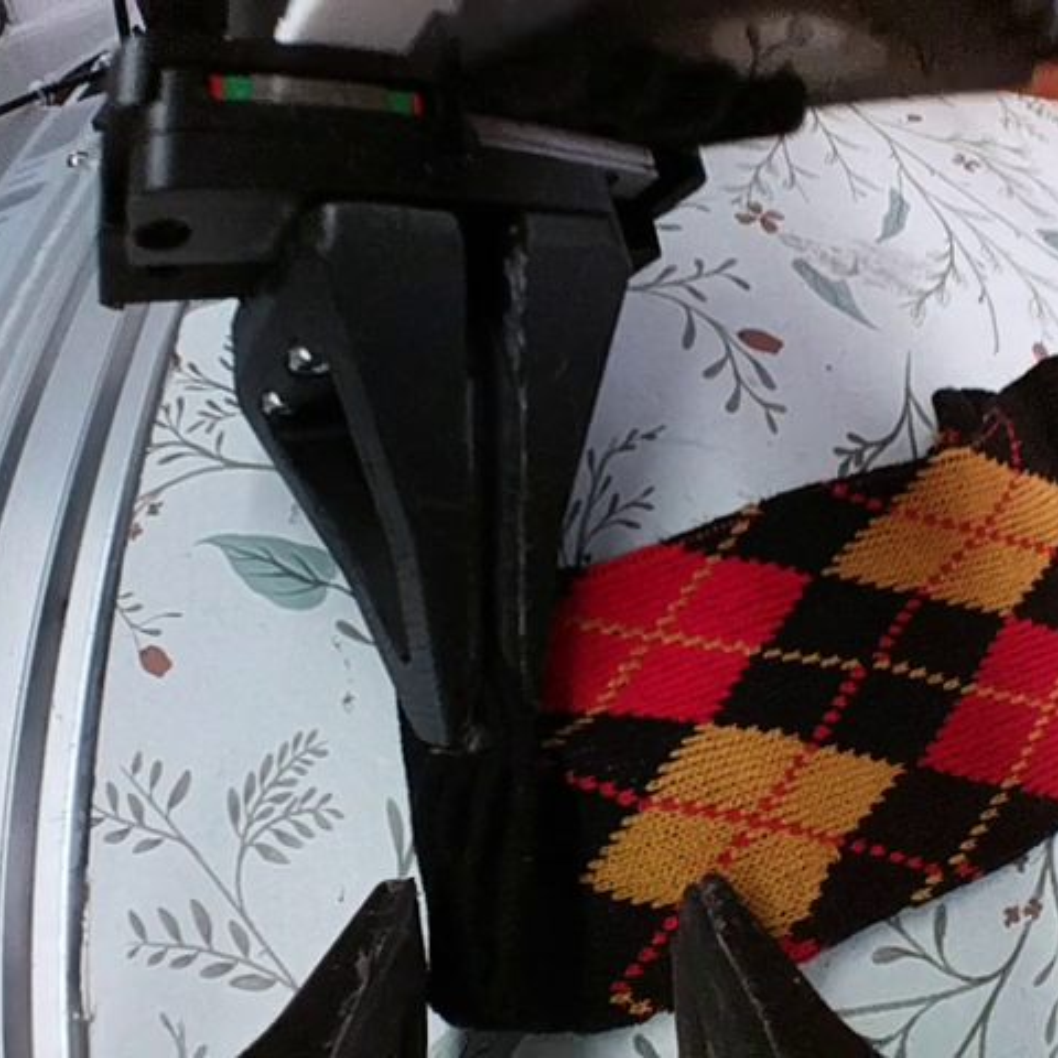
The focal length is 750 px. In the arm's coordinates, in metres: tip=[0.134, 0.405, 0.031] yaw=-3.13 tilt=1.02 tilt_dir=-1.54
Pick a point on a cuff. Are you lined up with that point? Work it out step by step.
Cuff: at (497, 884)
Where the gripper would land, going straight down: (553, 911)
Offset right in the image: about -0.008 m
Offset up in the image: about 0.004 m
Image right, in the arm's axes = (cos(yaw), sin(yaw)) = (cos(-3.13), sin(-3.13)) = (-1.000, -0.012)
Image up, in the arm's axes = (-sin(yaw), cos(yaw)) = (0.012, -1.000)
Move = offset right * image right + offset up * image up = -0.008 * (-1.000, -0.012) + 0.004 * (0.012, -1.000) = (0.008, -0.004) m
New position = tip + move = (0.134, 0.405) + (0.008, -0.004) = (0.142, 0.401) m
Length of the move = sqrt(0.008^2 + (-0.004)^2) = 0.009 m
Lined up (within 0.02 m)? 0.009 < 0.02, so yes
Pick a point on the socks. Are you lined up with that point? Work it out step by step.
Socks: at (891, 664)
Where the gripper would land, going straight down: (553, 911)
Offset right in the image: about 0.059 m
Offset up in the image: about 0.037 m
Image right, in the arm's axes = (cos(yaw), sin(yaw)) = (cos(-3.13), sin(-3.13)) = (-1.000, -0.012)
Image up, in the arm's axes = (-sin(yaw), cos(yaw)) = (0.012, -1.000)
Move = offset right * image right + offset up * image up = 0.059 * (-1.000, -0.012) + 0.037 * (0.012, -1.000) = (-0.059, -0.038) m
New position = tip + move = (0.134, 0.405) + (-0.059, -0.038) = (0.075, 0.367) m
Length of the move = sqrt((-0.059)^2 + (-0.038)^2) = 0.070 m
Lined up (within 0.02 m)? 0.070 >= 0.02, so no
